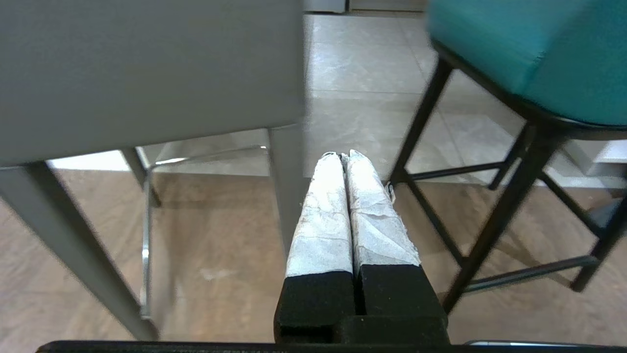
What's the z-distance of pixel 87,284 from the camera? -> 0.503 m
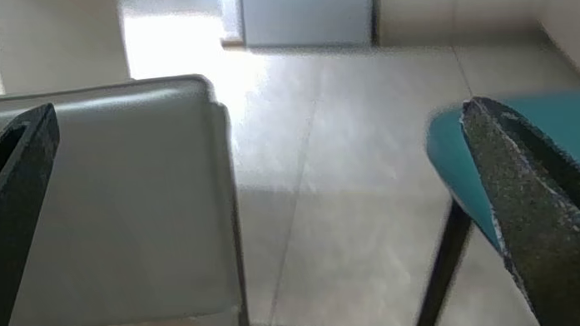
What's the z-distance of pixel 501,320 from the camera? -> 1.212 m
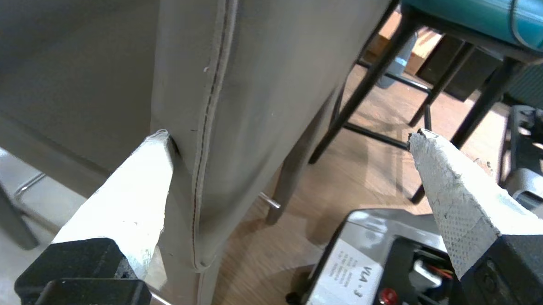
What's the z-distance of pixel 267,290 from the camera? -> 0.740 m
